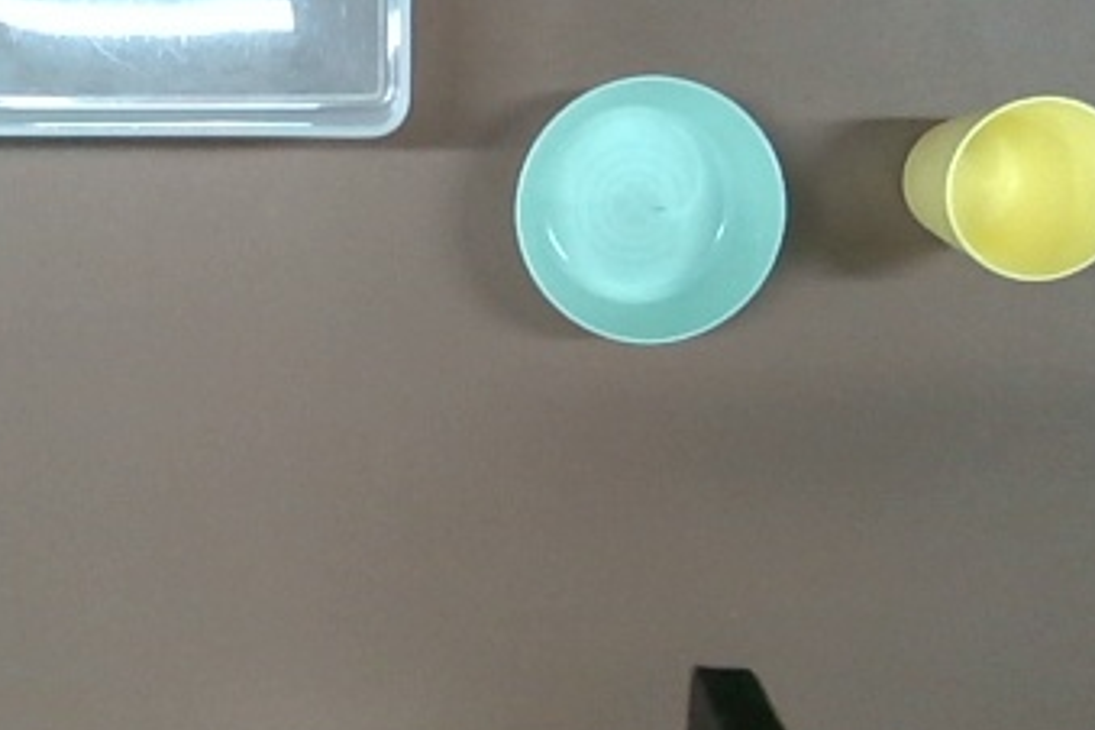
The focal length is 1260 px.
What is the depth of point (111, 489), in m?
0.63
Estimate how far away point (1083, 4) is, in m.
0.58
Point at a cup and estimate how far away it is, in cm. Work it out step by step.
Pixel: (1041, 188)
Opposite edges: (997, 109), (1047, 279)
Size in pixels = √((1047 − 997)² + (279 − 109)²) = 177 px
True size ≈ 7.7 cm
Distance = focal length × true size / size in pixels = 1260 × 7.7 / 177 = 54.8 cm
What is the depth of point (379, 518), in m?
0.62
